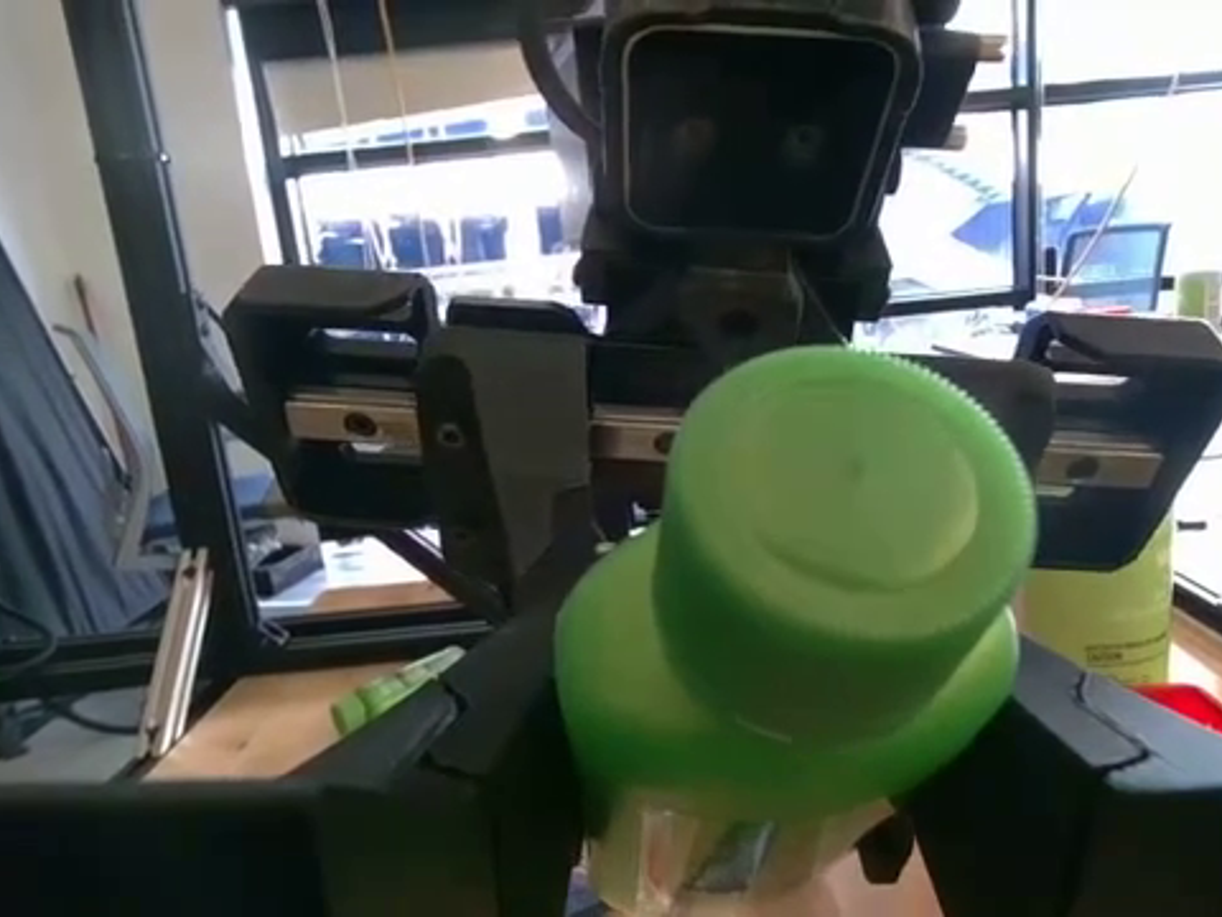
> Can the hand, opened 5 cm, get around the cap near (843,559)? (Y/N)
Y
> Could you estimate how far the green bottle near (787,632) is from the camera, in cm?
5.3
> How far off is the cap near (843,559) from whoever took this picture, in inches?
2.2
